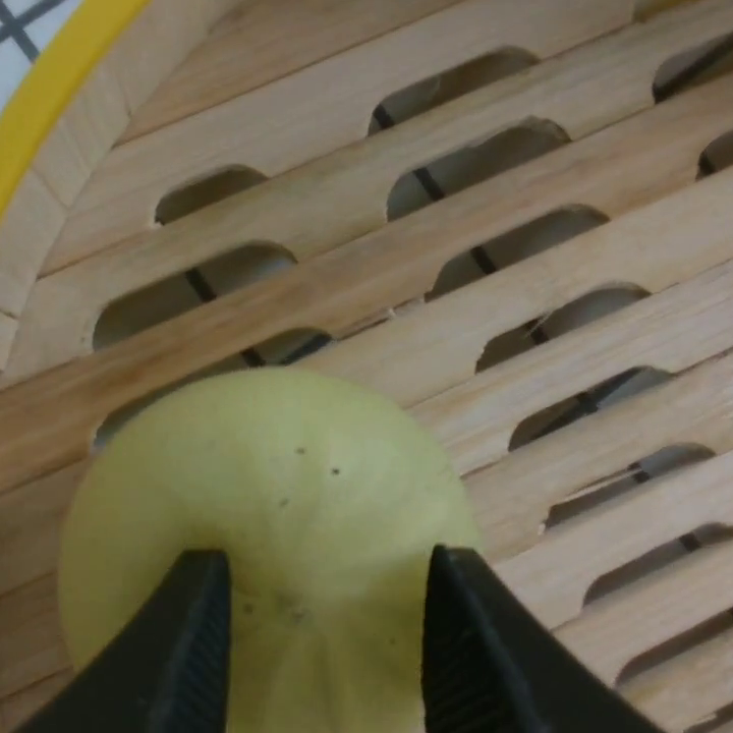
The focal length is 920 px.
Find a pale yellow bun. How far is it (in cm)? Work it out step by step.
Position in the image: (265, 458)
Endpoints: (83, 481), (422, 606)
Apparent span = sqrt((422 - 83)**2 + (606 - 481)**2) = 361 px
Actual span ~ 4.6 cm
Depth = focal length * actual span / apparent span = 920 * 4.6 / 361 = 11.7 cm
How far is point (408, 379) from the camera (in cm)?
14.2
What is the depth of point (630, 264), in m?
0.148
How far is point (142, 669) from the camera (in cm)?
8.4
